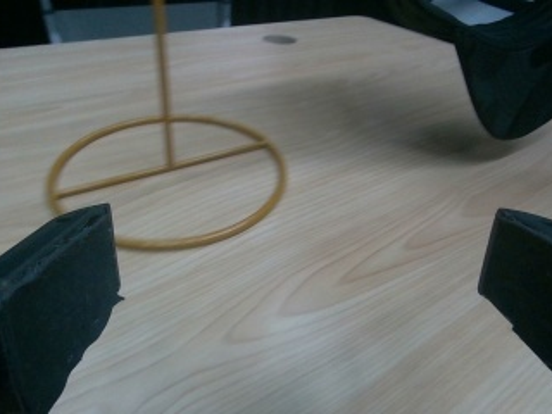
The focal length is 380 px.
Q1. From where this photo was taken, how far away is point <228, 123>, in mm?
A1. 319 mm

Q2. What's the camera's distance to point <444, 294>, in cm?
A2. 19.6 cm

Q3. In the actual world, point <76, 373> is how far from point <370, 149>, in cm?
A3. 25.5 cm

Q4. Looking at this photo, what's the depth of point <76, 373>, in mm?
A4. 147 mm

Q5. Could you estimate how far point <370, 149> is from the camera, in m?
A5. 0.311 m

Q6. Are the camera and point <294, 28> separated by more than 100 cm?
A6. no

